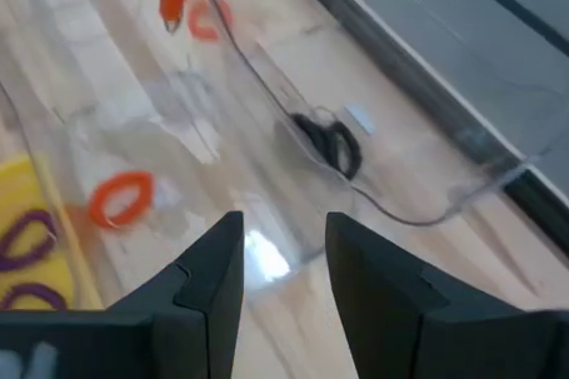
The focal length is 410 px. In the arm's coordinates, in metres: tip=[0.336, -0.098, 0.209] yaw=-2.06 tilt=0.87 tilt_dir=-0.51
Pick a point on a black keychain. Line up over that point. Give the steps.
Black keychain: pixel (330, 144)
Spot straight below the gripper: (255, 326)
Offset right in the image ≈ 0.067 m
Offset up in the image ≈ 0.149 m
Image right, in the arm's axes = (cos(yaw), sin(yaw)) = (cos(-2.06), sin(-2.06)) = (-0.470, -0.883)
Image up, in the arm's axes = (-sin(yaw), cos(yaw)) = (0.883, -0.470)
Move = offset right · image right + offset up · image up = 0.067 · (-0.470, -0.883) + 0.149 · (0.883, -0.470) = (0.100, -0.129) m
Goal = tip + move = (0.336, -0.098) + (0.100, -0.129) = (0.436, -0.227) m
Distance to move = √(0.100² + (-0.129)²) = 0.163 m
Lined up already (within 0.02 m)? 0.163 ≥ 0.02, so no
